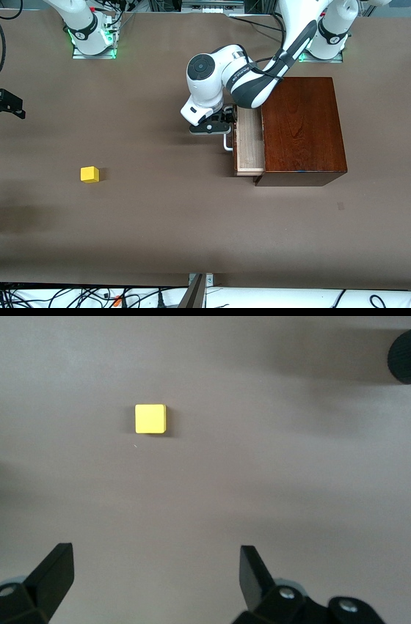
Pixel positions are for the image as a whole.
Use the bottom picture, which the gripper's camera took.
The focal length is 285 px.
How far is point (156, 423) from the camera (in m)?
0.489
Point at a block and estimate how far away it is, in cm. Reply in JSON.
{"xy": [150, 419], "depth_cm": 48.8}
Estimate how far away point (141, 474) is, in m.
0.555
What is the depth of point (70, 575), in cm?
14.9
